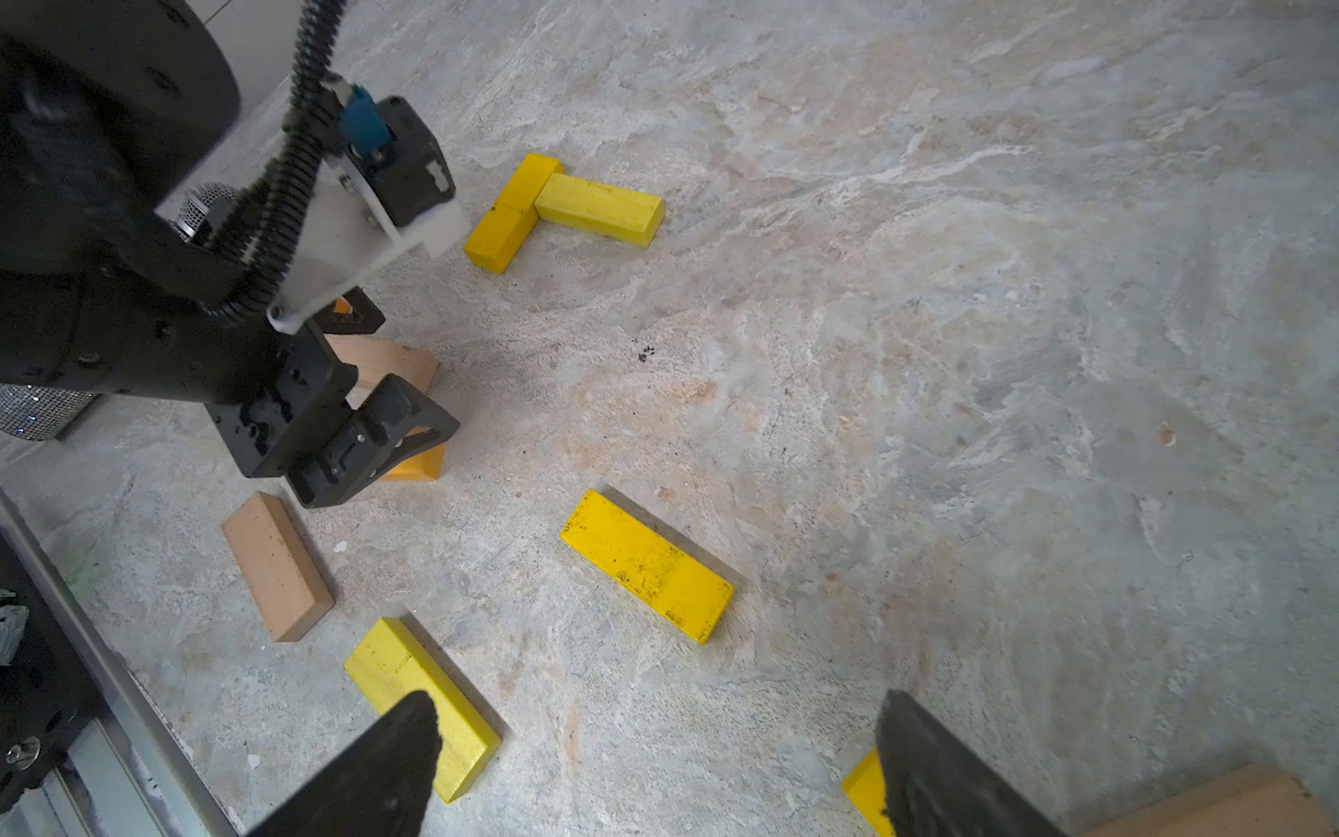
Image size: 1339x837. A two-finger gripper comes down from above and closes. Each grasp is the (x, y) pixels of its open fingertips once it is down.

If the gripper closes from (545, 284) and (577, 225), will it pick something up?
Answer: No

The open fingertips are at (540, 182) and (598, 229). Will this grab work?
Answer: No

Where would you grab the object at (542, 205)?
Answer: [[549, 246], [585, 166]]

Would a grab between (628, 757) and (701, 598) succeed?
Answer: No

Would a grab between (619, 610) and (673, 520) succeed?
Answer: Yes

